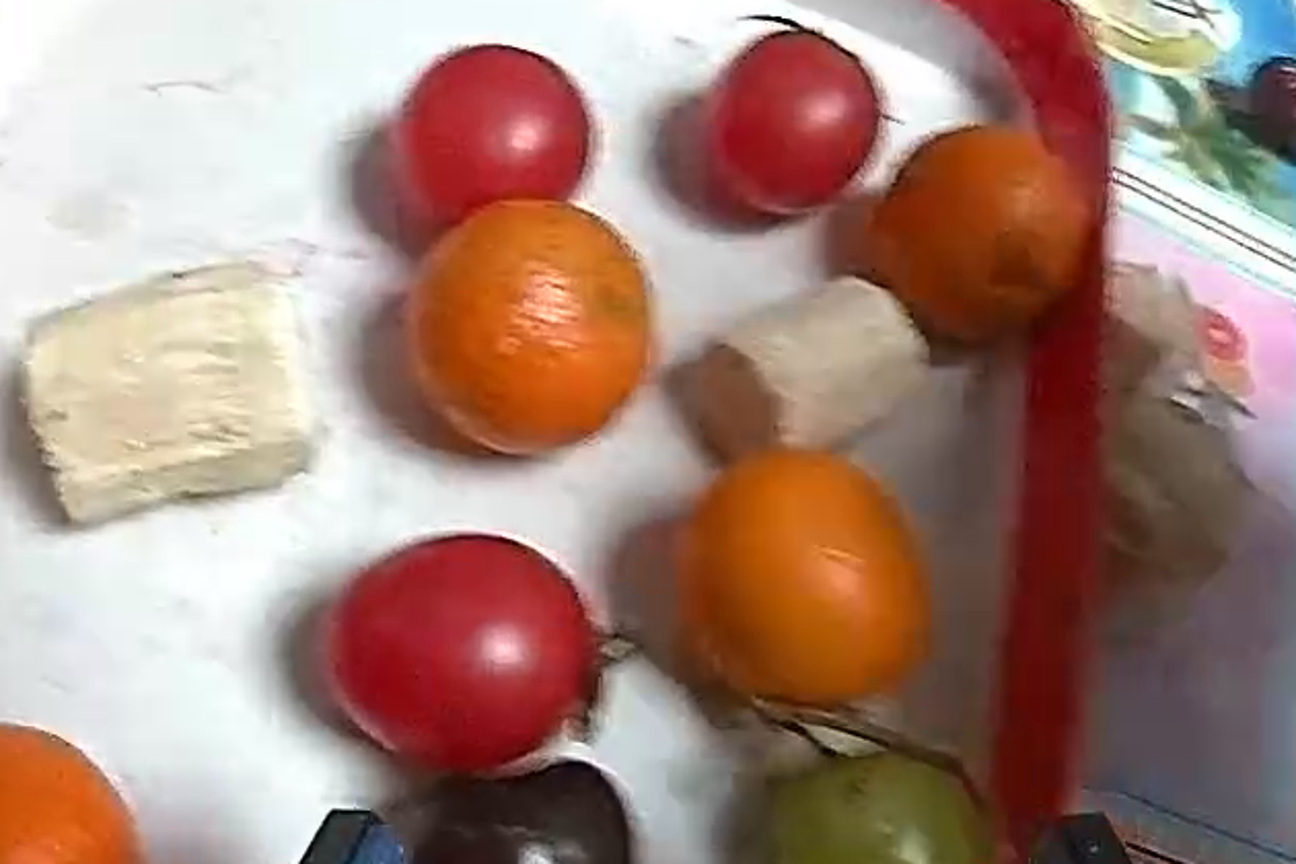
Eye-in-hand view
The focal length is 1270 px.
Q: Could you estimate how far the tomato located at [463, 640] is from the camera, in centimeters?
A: 14.0 centimeters.
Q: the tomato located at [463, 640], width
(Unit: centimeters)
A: 3.0 centimeters.
